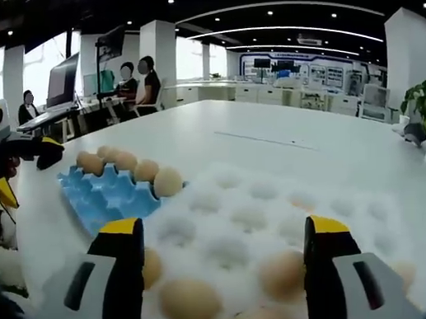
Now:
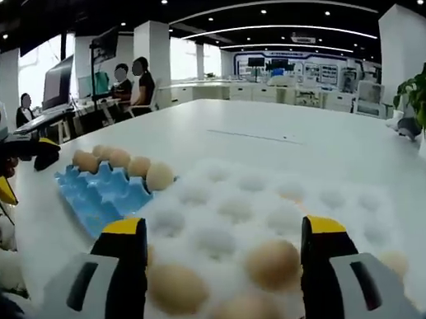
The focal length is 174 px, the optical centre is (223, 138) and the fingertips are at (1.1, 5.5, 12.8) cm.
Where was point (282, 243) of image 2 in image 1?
[294, 253]
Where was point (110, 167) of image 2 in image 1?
[115, 170]
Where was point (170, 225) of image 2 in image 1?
[181, 233]
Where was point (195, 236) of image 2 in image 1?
[207, 245]
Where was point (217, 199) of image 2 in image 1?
[229, 206]
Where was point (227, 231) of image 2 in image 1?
[240, 240]
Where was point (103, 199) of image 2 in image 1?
[109, 204]
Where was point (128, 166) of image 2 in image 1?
[135, 170]
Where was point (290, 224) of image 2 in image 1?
[301, 233]
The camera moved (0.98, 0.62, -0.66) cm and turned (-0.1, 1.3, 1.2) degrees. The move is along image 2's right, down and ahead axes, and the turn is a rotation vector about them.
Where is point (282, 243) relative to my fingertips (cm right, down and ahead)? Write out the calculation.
In image 1: (294, 253)
Lens distortion: too large to triangulate
Depth: about 11.1 cm
Right of the camera: about 4.5 cm
Down from the camera: about 8.1 cm
From the fingertips = (right, down, depth) - fingertips = (4.5, 8.1, 11.1) - (1.1, 5.5, 12.8) = (3.4, 2.6, -1.7) cm
Between the fingers? no
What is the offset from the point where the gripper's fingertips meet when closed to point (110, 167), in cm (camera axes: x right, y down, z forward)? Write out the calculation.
In image 1: (115, 170)
Lens distortion: too large to triangulate
Depth: about 24.8 cm
Right of the camera: about -19.3 cm
Down from the camera: about 4.9 cm
From the fingertips = (right, down, depth) - fingertips = (-19.3, 4.9, 24.8) - (1.1, 5.5, 12.8) = (-20.4, -0.6, 12.0) cm
Between the fingers? no
